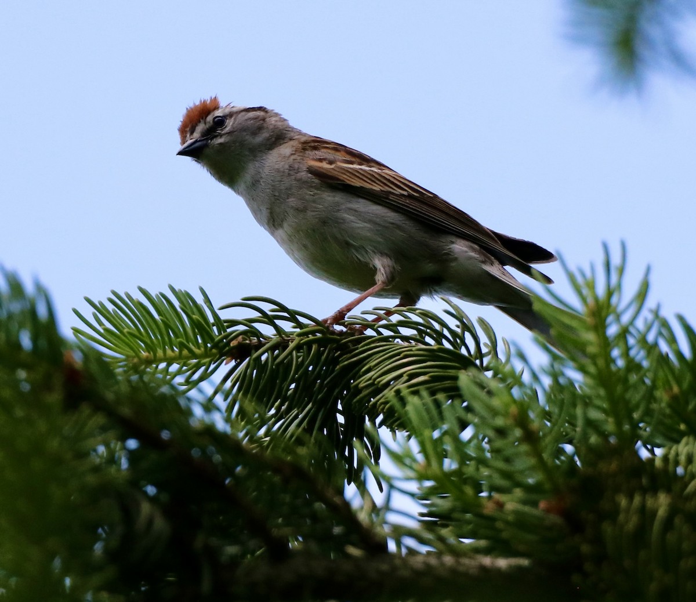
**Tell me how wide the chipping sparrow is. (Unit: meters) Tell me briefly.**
The true width of the chipping sparrow is 0.041 m.

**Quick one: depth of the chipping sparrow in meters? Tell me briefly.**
From where the picture was taken, the chipping sparrow is about 0.275 m away.

